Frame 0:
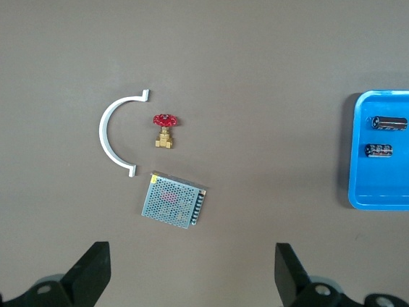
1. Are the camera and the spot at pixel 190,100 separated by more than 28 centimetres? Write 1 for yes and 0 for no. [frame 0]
1
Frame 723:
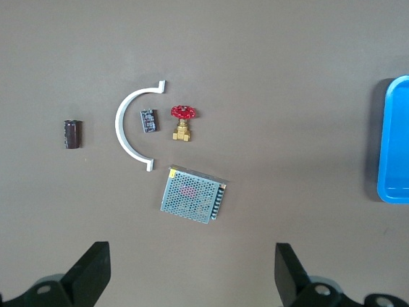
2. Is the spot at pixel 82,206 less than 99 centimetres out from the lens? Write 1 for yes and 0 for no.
1
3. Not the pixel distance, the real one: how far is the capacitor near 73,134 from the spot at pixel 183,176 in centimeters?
26.2 centimetres
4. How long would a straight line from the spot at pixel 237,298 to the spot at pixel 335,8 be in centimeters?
68.3 centimetres
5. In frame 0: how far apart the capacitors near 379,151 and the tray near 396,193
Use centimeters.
12.4 centimetres
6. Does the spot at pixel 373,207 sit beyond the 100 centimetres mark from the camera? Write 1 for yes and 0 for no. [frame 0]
0
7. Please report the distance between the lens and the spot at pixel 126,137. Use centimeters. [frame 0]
65.0 centimetres
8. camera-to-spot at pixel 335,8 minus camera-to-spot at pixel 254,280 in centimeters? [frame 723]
-12.4 centimetres
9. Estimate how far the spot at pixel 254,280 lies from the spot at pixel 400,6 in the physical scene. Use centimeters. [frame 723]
66.4 centimetres
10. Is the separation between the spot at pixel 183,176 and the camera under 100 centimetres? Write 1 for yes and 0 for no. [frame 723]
1
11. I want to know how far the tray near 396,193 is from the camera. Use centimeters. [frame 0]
63.7 centimetres
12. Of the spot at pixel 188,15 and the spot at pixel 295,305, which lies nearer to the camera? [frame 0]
the spot at pixel 295,305
